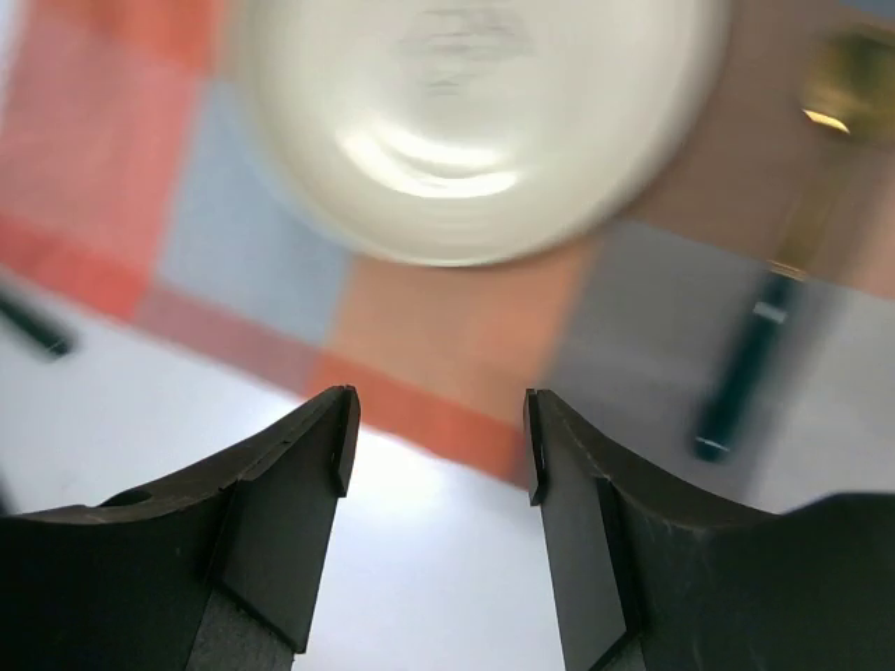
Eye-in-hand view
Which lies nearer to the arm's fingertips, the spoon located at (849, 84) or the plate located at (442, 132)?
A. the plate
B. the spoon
A
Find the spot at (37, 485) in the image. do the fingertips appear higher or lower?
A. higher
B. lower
A
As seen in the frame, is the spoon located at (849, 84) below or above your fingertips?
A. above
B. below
A
